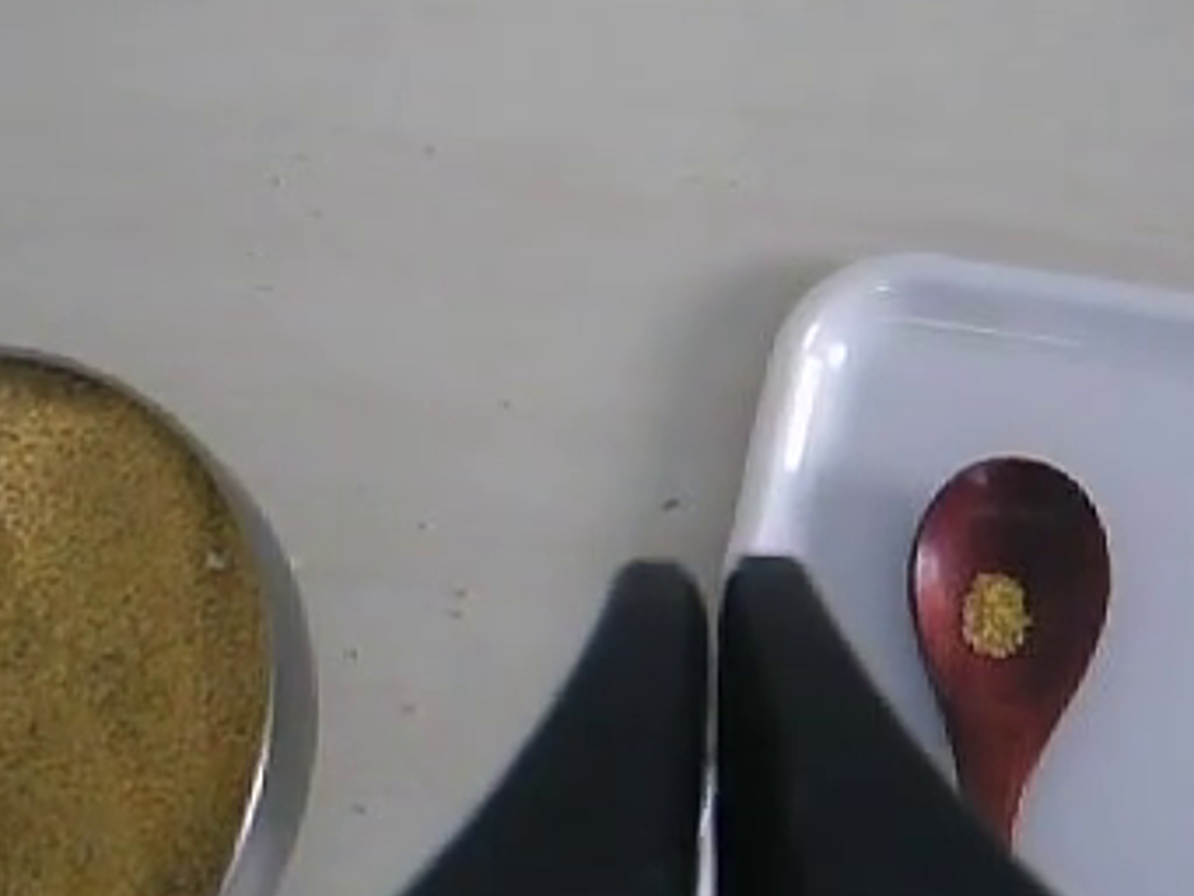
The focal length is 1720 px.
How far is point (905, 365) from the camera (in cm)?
40.0
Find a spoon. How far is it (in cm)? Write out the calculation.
Position in the image: (1013, 551)
Edges: (922, 651), (1094, 651)
Apparent size = 1094 - 922 = 172 px
Actual size ≈ 3.5 cm
Distance = focal length × actual size / apparent size = 1720 × 3.5 / 172 = 35.0 cm
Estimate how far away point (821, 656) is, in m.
0.100
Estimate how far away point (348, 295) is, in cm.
42.4
